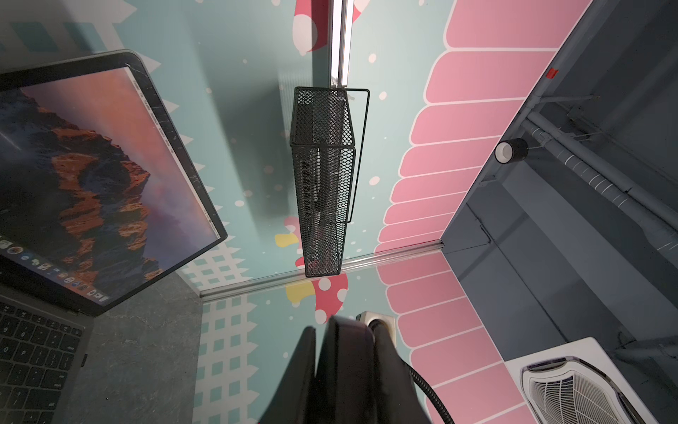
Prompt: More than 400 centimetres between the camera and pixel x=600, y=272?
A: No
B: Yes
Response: A

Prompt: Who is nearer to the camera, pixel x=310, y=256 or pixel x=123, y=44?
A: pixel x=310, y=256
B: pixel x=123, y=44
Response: B

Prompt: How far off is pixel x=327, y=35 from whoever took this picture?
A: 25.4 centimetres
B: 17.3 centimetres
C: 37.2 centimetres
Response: C

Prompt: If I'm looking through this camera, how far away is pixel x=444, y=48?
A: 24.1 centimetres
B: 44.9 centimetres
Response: B

